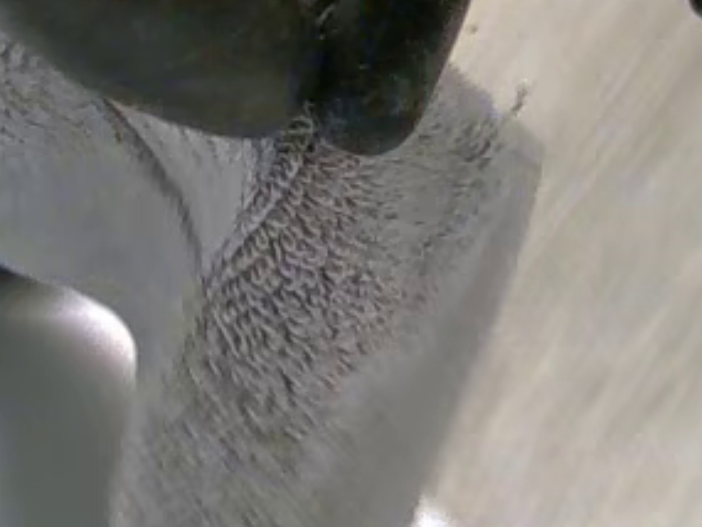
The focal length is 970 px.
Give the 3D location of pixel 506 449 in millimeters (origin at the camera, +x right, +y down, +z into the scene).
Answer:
(107, 129, 678)

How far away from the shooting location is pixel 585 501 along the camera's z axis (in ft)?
2.114

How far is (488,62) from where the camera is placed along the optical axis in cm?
72.0

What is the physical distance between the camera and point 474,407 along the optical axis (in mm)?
695

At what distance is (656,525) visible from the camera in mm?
619

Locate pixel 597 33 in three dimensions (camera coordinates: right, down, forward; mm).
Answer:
(173, -162, 678)

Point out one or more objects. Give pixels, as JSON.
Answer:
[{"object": "towel", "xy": [309, 333]}]

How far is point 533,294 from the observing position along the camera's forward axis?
68.0cm

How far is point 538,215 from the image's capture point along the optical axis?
0.685 m

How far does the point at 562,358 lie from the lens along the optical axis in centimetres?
66.4

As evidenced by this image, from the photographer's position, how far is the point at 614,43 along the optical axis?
2.198 feet
